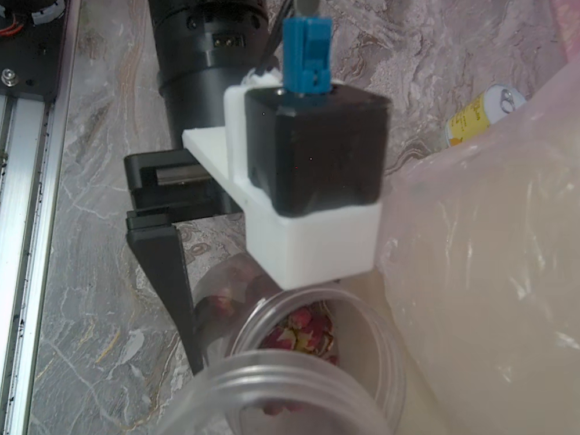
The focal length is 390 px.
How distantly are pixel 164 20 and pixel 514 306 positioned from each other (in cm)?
19.2

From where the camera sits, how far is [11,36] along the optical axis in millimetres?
350

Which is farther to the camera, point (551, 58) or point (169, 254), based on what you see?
point (551, 58)

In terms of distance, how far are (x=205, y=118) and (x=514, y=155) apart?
0.14 metres

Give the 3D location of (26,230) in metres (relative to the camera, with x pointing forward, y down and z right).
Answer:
(0.316, 0.011, -0.223)

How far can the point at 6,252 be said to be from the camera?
30.5 centimetres

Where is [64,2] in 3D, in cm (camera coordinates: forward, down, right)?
(37.8, -19.1, -21.8)

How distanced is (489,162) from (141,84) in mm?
330

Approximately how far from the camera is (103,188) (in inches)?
13.75

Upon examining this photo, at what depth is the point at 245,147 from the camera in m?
0.11

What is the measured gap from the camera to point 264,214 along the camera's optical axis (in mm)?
101

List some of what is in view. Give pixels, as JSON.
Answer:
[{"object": "clear screw lid", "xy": [276, 377]}]

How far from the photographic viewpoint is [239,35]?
0.18m

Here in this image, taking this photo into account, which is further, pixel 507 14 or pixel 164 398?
pixel 507 14

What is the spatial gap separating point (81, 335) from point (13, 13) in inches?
10.91

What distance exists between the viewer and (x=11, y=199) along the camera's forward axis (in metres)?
0.32

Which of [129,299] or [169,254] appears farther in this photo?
[129,299]

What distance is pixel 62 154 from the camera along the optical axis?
0.35 meters
